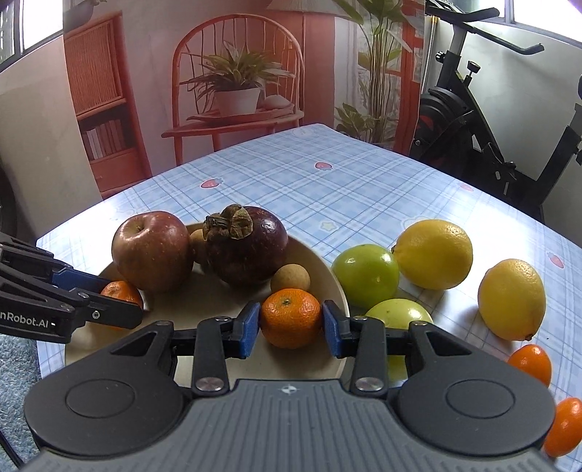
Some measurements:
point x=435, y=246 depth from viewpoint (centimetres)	17
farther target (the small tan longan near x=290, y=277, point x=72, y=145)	point x=72, y=145
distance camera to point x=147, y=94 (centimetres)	63
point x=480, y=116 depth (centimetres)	74
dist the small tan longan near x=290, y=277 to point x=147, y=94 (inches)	30
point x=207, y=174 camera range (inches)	15
